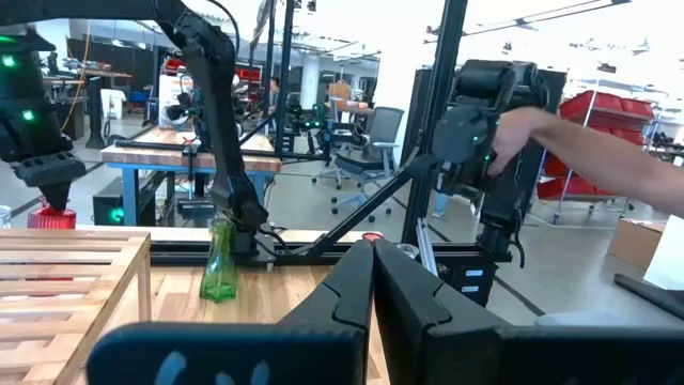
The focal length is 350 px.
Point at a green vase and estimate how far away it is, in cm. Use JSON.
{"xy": [219, 279], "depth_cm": 57.7}
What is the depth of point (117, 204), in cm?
192.9
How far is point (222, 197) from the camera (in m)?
0.622
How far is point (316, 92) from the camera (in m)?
4.671
